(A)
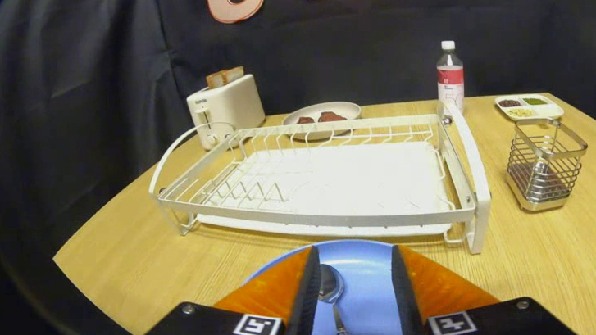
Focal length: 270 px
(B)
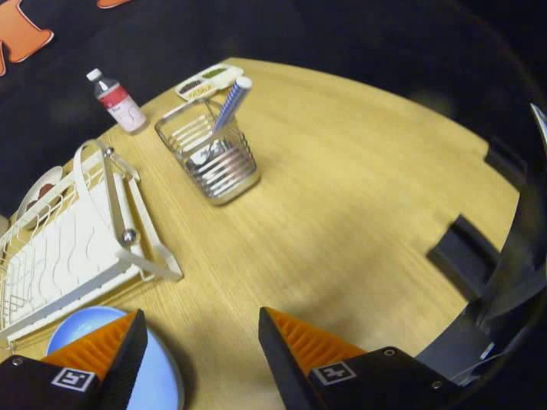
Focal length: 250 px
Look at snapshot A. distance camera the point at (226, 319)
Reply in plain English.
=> That's 76 millimeters.
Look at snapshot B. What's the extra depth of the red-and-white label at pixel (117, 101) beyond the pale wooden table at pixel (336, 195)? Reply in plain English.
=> About 136 millimeters.
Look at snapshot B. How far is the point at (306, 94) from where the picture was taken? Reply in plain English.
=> Depth: 364 millimeters.
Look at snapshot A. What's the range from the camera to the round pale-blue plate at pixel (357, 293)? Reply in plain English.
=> Around 204 millimeters.
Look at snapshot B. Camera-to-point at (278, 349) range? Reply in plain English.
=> Around 98 millimeters.
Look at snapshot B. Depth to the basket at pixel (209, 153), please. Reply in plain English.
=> Looks like 219 millimeters.
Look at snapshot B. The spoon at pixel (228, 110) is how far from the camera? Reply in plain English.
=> Maybe 167 millimeters.
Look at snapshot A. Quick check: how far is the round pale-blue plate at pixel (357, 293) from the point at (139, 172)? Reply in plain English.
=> Somewhere around 963 millimeters.
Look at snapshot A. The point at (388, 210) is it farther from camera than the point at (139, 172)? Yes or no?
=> No
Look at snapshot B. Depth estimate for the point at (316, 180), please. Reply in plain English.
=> 247 millimeters.
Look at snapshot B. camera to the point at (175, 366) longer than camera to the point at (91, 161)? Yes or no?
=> No
